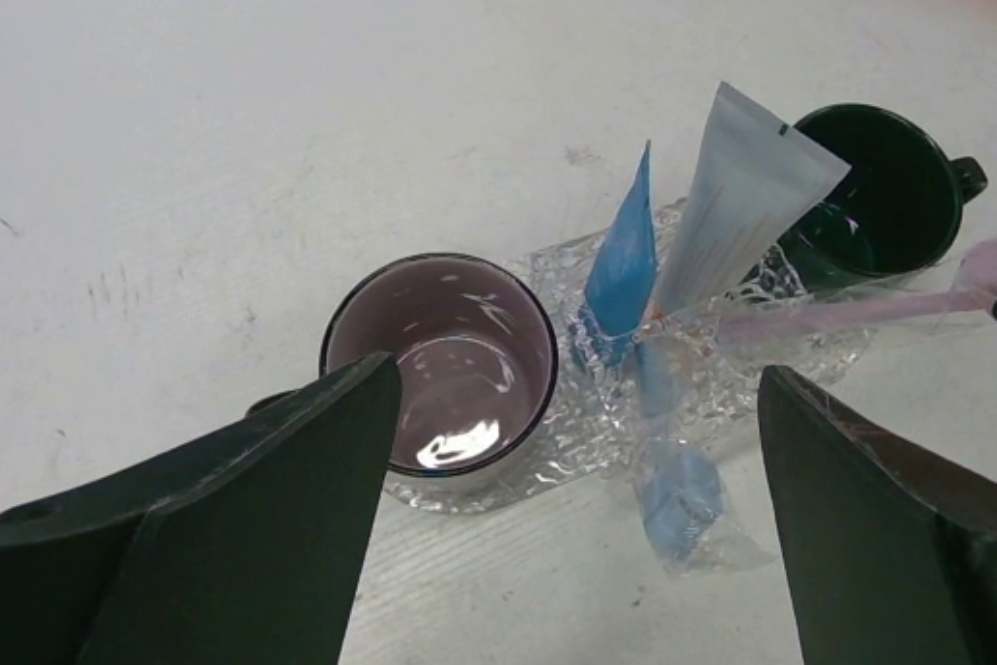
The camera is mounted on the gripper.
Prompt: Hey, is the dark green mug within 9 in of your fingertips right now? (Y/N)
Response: N

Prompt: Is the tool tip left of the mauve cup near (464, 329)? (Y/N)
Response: N

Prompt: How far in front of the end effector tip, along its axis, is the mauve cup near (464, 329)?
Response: 5.2 in from the fingertips.

